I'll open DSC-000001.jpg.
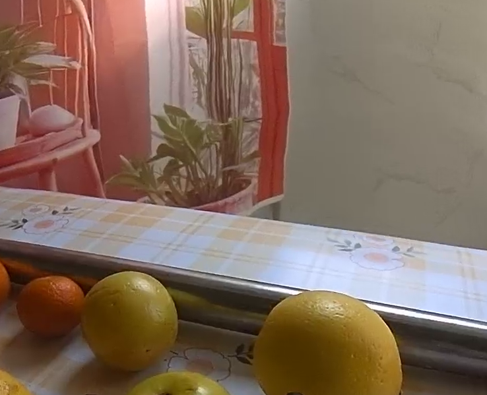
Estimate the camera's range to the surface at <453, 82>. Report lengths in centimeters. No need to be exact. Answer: About 117 cm.
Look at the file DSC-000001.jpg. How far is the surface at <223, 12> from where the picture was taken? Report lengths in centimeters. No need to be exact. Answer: About 98 cm.
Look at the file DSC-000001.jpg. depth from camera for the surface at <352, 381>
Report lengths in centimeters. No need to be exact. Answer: About 17 cm.
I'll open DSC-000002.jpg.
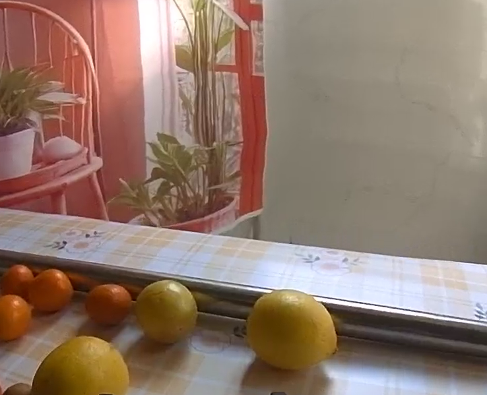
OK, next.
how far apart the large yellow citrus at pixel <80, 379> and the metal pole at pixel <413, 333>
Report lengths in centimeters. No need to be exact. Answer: About 24 cm.
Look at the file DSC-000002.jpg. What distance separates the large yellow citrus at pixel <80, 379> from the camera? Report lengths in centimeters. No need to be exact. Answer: About 25 cm.
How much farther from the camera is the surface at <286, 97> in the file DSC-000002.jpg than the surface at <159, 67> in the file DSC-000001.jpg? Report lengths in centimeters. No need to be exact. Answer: 49 cm.
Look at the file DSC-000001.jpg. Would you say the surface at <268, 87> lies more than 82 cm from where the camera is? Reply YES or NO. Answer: YES.
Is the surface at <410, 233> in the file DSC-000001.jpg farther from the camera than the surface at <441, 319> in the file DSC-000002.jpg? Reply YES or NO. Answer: YES.
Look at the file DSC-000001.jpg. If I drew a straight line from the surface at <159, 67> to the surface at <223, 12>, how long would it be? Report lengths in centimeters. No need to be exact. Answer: About 19 cm.
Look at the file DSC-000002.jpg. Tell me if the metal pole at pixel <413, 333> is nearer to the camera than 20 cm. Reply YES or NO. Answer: NO.
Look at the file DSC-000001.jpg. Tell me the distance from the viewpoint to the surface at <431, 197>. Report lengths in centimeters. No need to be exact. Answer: About 127 cm.
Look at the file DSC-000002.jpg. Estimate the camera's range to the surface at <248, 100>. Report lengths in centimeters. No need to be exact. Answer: About 124 cm.
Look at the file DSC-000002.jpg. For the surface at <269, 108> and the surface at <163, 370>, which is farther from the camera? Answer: The surface at <269, 108>.
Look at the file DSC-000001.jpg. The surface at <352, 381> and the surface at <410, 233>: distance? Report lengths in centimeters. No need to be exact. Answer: About 122 cm.
